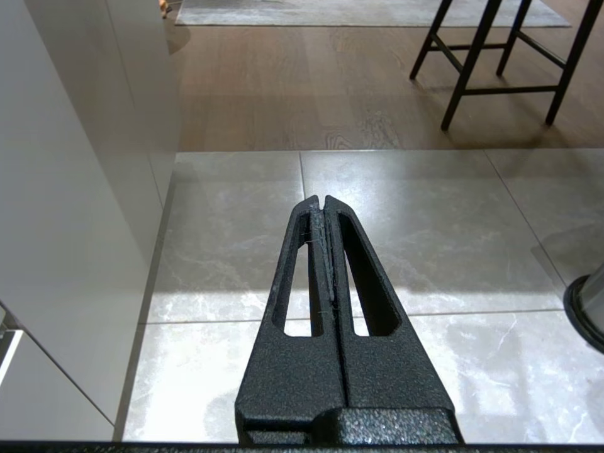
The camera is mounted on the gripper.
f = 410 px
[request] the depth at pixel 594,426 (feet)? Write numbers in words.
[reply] three feet
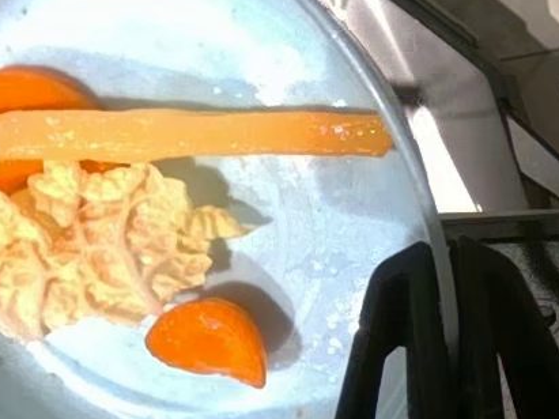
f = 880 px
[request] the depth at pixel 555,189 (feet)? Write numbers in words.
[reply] three feet
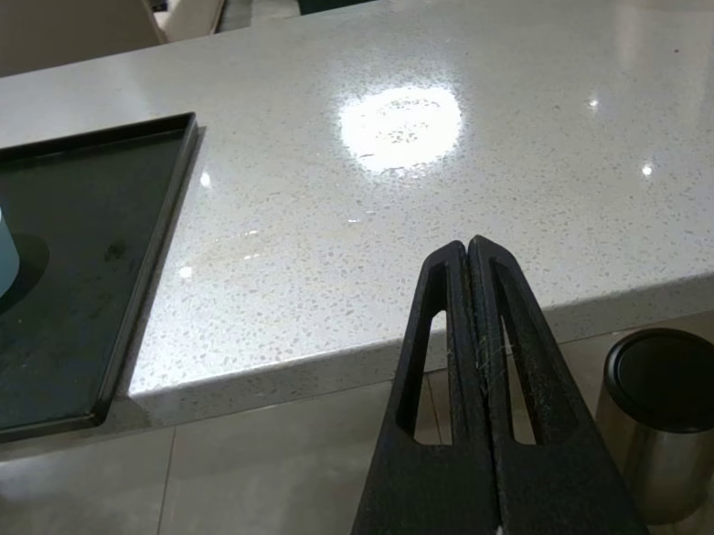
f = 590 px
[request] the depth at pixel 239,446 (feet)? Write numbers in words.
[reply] five feet
